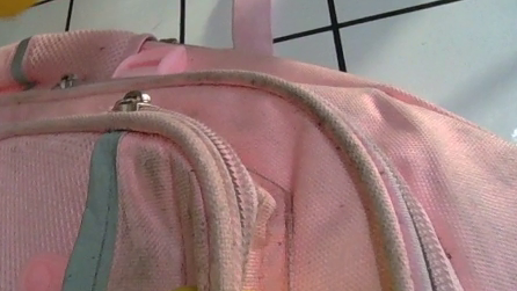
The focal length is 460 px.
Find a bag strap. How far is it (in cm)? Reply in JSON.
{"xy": [252, 9], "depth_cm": 30.4}
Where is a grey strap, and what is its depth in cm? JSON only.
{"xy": [89, 267], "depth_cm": 10.3}
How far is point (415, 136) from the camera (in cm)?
11.7
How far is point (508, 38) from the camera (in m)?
0.235
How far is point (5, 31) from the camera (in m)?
0.393
